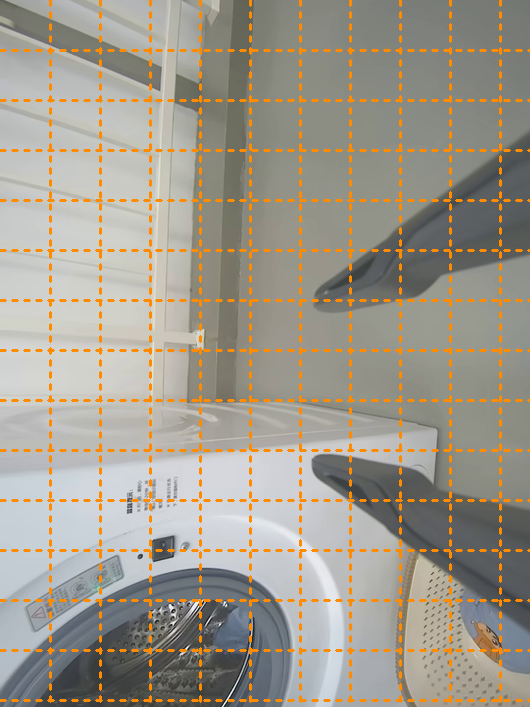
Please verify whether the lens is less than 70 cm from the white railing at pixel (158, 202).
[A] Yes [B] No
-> B
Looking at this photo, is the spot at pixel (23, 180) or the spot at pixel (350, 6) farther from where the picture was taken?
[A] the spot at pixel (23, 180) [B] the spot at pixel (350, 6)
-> A
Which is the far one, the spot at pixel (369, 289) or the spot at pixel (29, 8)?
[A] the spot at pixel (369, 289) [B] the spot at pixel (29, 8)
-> B
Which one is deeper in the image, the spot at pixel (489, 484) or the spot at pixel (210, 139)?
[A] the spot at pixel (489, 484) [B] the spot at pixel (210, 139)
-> B
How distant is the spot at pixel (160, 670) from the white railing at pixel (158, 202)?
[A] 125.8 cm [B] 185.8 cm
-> A
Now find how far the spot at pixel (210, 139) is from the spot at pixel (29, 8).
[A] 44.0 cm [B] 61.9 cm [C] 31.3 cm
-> B
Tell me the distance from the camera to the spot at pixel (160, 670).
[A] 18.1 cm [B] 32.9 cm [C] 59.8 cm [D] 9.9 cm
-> C
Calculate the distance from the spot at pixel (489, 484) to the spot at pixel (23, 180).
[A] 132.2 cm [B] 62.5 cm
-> A
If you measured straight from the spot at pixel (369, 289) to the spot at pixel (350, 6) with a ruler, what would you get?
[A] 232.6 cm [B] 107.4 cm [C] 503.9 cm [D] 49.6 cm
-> B
